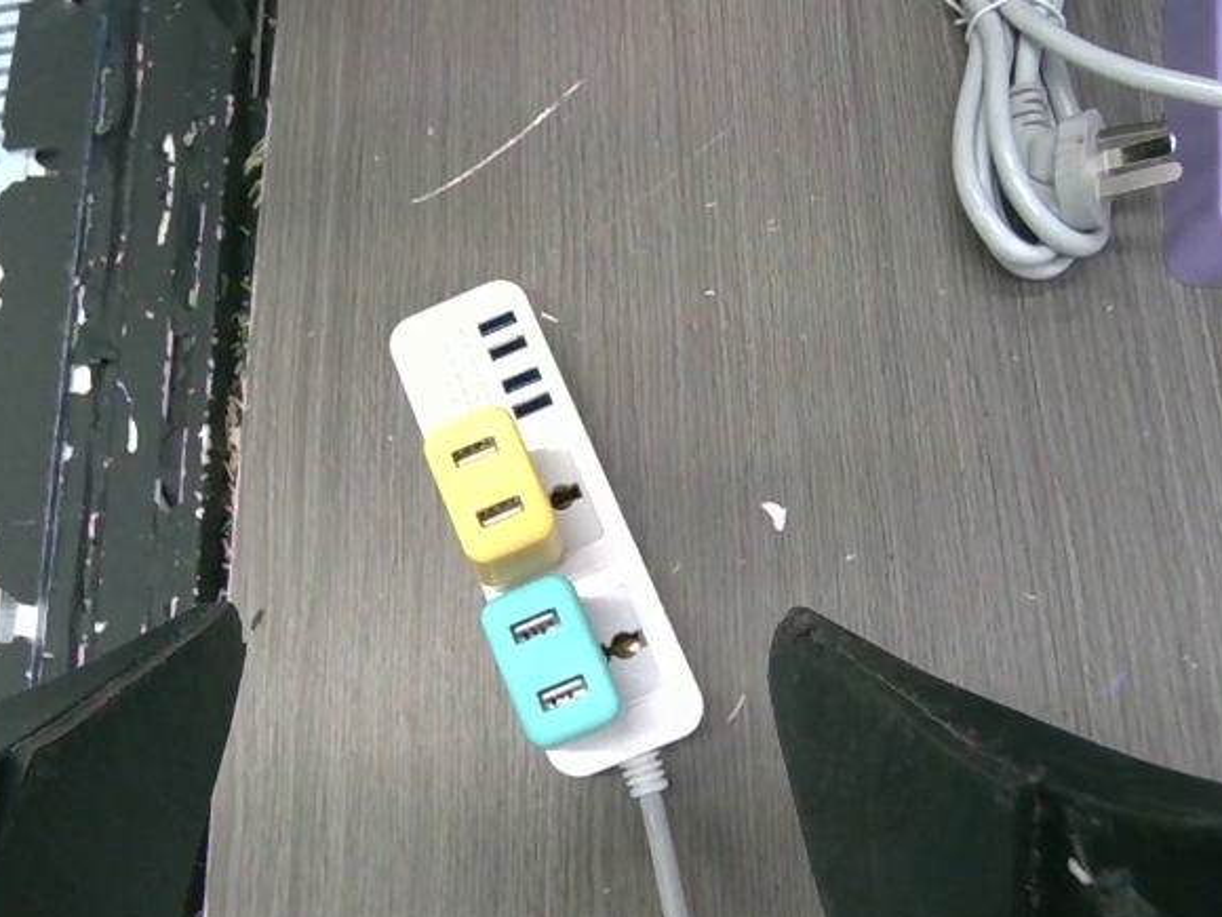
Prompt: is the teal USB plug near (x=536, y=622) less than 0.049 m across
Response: Yep.

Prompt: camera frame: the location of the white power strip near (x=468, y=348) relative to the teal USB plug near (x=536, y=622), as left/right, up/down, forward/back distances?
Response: Left: 0.021 m, up: 0.082 m, forward: 0.066 m.

